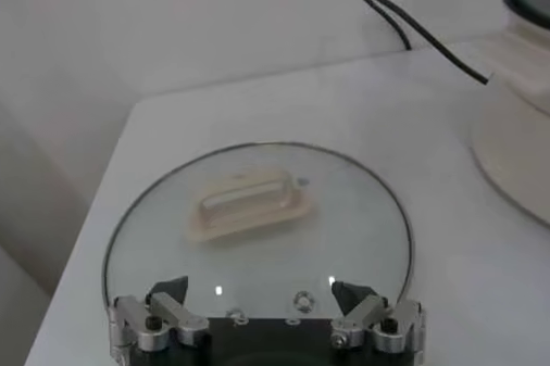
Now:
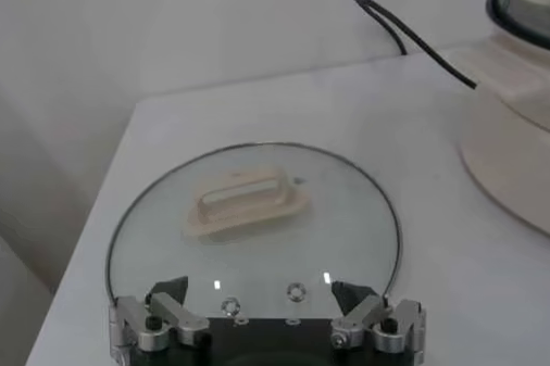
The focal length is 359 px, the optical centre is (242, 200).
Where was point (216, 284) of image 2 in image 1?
[218, 289]
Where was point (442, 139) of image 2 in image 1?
[453, 137]
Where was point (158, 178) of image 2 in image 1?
[156, 180]
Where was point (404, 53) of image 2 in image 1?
[409, 48]
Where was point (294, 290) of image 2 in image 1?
[301, 299]
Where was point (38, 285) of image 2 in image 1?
[35, 289]
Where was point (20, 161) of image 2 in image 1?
[15, 163]
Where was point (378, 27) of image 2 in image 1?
[383, 22]
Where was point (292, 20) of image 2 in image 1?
[294, 15]
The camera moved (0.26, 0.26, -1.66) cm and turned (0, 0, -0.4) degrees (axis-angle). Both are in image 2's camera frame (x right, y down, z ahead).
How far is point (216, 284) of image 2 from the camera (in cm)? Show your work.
In image 1: (218, 289)
Lens distortion: small
Corrected for the turn = (218, 289) rotated by (0, 0, 0.4) degrees = (217, 289)
Shift in y = 289 − 284 = 5 px, too small to triangulate
Depth ≈ 31.0 cm
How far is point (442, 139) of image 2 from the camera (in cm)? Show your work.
In image 1: (453, 137)
Lens distortion: small
Corrected for the turn = (453, 137) rotated by (0, 0, 0.4) degrees = (453, 138)
Shift in x = 453 − 442 = 11 px
Pixels from centre = 453 − 242 = 211 px
Depth = (focal length × move right − pixels from centre × move ahead) ÷ shift = (359 × 0.26 − 211 × (-1.66)) ÷ 11 = (93.34 − (-350.26)) ÷ 11 = 443.6 ÷ 11 = 40.3 cm
